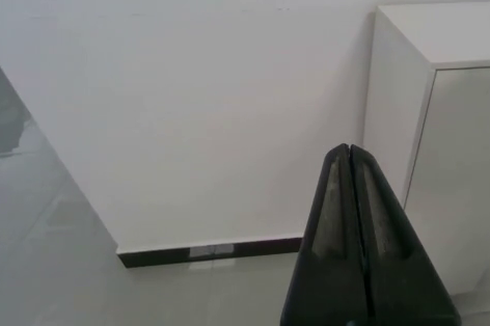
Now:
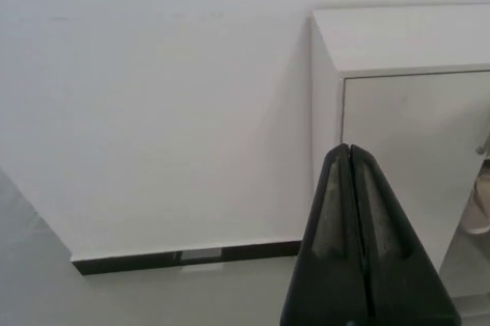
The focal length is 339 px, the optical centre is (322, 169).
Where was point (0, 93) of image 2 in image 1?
[67, 87]
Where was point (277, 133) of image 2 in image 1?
[329, 126]
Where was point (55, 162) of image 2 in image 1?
[111, 155]
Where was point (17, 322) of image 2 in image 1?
[66, 313]
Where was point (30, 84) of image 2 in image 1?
[96, 77]
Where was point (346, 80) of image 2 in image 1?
[437, 71]
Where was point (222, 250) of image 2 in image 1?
[263, 243]
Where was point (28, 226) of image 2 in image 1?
[67, 220]
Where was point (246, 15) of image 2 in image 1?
[312, 8]
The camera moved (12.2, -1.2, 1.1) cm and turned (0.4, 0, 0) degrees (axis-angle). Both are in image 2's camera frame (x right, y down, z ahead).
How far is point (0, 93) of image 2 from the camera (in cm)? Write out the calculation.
In image 1: (67, 87)
Lens distortion: too large to triangulate
Estimated depth ≈ 64.4 cm
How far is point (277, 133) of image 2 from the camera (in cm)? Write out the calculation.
In image 1: (329, 126)
Lens distortion: small
Without the rotation = (329, 126) rotated by (-0.4, 0, 0) degrees = (329, 128)
Shift in x = 329 − 277 = 52 px
Pixels from centre = 329 − 322 = 7 px
Depth = (focal length × move right − pixels from centre × move ahead) ÷ shift = (339 × 12.2 − 7 × 1.1) ÷ 52 = (4135.8 − 7.7) ÷ 52 = 4128.1 ÷ 52 = 79.4 cm
